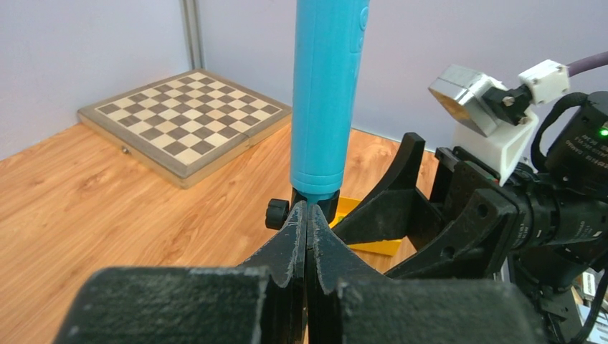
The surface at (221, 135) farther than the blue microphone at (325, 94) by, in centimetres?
36.6

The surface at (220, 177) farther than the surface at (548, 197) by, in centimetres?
26.0

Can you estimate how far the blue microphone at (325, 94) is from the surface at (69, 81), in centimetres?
59.9

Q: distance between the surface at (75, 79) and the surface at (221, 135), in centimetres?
29.5

